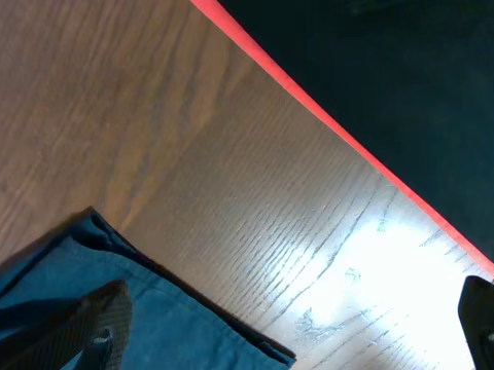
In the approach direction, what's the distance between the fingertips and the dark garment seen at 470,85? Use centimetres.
The dark garment seen at 470,85: 19.9 centimetres.

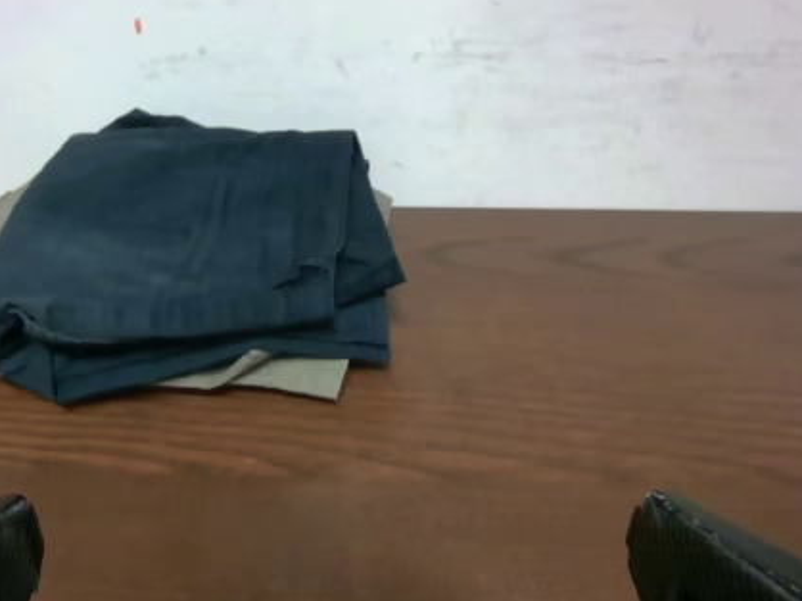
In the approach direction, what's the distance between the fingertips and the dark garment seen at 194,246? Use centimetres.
The dark garment seen at 194,246: 29.8 centimetres.

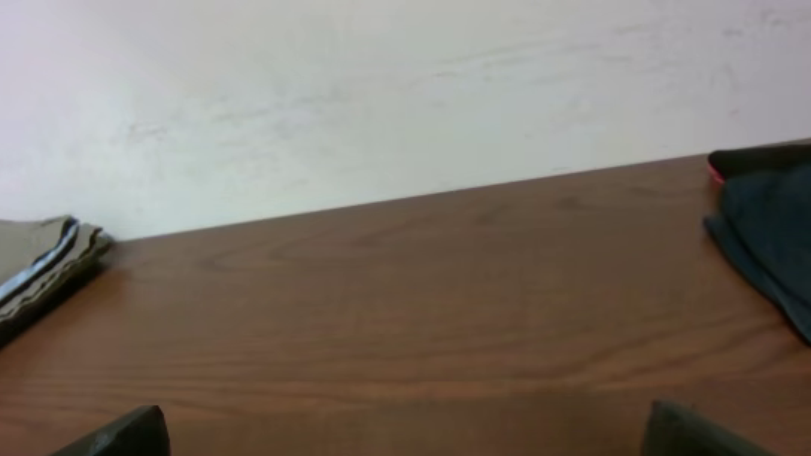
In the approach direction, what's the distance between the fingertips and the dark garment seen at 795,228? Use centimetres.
The dark garment seen at 795,228: 29.2 centimetres.

